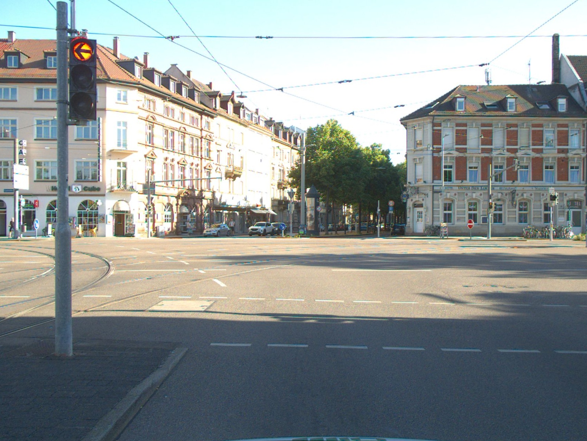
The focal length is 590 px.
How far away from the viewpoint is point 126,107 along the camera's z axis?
192 feet

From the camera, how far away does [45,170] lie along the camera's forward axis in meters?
57.9

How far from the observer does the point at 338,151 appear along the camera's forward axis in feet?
224

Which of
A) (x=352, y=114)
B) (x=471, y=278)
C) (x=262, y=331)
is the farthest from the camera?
(x=352, y=114)

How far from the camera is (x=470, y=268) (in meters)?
17.4

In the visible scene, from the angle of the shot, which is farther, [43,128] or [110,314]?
[43,128]

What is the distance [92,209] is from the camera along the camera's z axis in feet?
205

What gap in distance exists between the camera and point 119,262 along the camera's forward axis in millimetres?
19027

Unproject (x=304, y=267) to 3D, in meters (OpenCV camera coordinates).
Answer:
(0.32, 1.31, 17.33)

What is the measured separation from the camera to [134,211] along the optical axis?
59.0 meters

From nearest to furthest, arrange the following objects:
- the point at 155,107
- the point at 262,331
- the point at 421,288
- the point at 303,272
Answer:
the point at 262,331
the point at 421,288
the point at 303,272
the point at 155,107

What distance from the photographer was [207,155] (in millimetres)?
74988

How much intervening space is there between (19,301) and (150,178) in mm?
49184

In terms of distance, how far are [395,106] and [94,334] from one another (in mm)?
17562

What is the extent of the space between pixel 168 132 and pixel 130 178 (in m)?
9.19

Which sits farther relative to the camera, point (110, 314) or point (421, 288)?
point (421, 288)

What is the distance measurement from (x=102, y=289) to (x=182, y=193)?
186 ft

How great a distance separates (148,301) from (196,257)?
11062 millimetres

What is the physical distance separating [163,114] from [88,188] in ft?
40.0

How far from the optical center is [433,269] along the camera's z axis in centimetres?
1711

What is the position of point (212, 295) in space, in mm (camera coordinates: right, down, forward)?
(-1499, 1315, 10994)

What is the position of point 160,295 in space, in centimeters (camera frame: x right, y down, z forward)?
(-245, 131, 1098)

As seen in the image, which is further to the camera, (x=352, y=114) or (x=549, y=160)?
(x=549, y=160)
